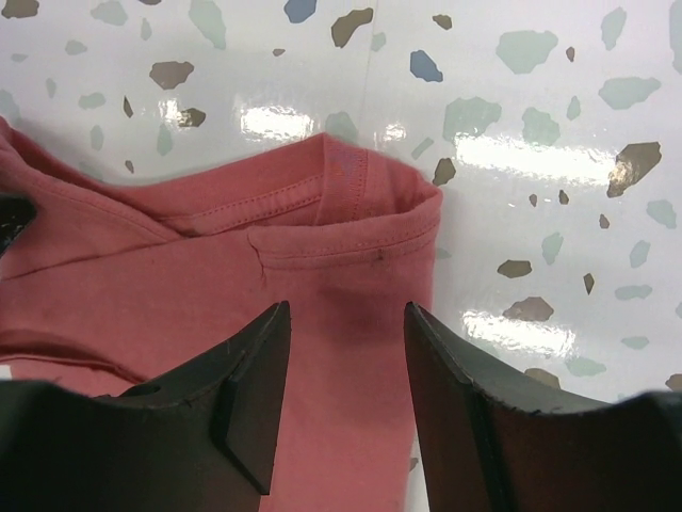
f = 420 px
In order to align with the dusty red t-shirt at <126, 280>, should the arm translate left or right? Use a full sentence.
From the hand's current position, the dusty red t-shirt at <126, 280> is to the left.
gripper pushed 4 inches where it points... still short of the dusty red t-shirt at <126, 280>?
Nope
